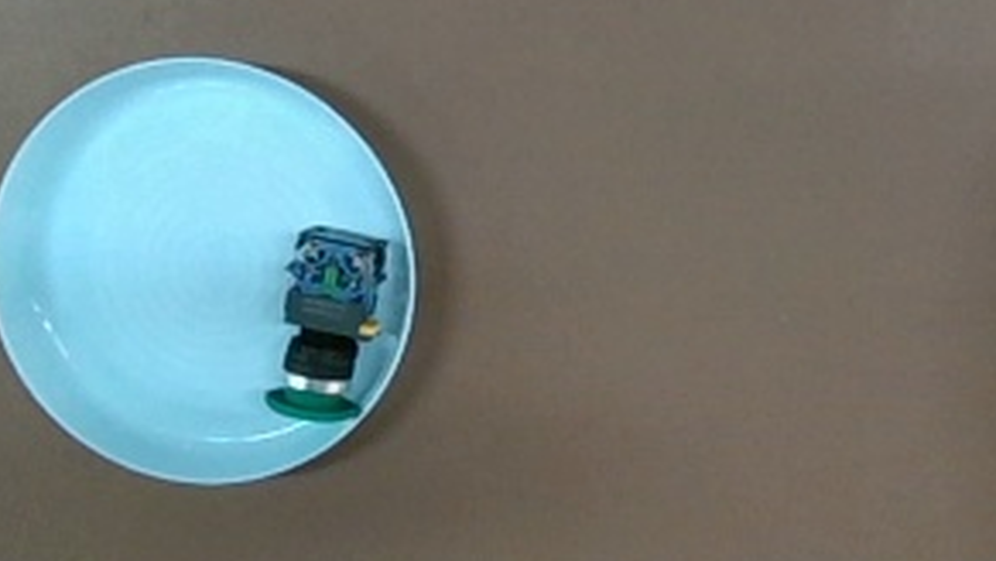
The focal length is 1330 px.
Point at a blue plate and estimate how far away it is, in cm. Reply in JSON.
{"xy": [159, 196], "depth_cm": 57.8}
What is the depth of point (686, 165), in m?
0.571
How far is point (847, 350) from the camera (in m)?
0.578
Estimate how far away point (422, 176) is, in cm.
57.6
